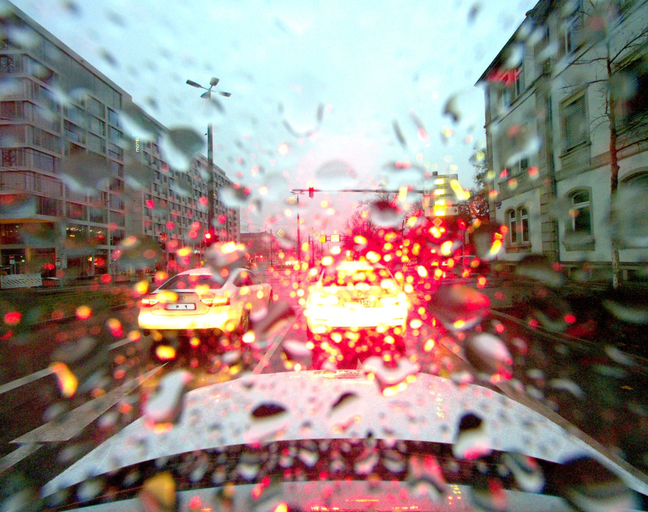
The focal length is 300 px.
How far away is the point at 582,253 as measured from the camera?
1156 centimetres

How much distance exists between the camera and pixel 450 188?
15880 millimetres

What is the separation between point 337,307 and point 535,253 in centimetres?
1362

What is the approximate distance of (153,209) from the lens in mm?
63994

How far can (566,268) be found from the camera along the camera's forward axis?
1240 centimetres

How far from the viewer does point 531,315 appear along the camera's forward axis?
21.9 feet

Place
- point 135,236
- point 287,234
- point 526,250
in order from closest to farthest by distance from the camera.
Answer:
1. point 526,250
2. point 287,234
3. point 135,236

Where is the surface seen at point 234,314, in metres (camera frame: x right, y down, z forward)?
(-1.63, 1.05, 5.52)

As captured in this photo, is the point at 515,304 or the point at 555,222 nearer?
the point at 515,304

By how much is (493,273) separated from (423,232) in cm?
409

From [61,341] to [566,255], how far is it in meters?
16.8

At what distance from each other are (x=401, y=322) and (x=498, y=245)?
51.1 ft

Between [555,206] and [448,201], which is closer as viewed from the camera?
[555,206]

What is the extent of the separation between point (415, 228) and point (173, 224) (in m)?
68.5

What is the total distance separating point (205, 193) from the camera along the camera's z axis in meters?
18.9

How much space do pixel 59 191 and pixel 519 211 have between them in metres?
58.1

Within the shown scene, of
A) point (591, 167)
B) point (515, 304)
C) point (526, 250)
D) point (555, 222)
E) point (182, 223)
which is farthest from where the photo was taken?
point (182, 223)

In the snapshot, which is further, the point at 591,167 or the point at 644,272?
the point at 591,167

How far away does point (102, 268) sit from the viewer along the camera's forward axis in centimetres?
6468

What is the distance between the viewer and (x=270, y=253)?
49.1 m

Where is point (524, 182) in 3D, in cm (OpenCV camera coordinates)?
(1002, -362, 1469)

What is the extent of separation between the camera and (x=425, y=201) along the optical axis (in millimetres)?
16188

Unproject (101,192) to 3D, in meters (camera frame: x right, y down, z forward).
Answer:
(-38.86, -10.98, 53.72)
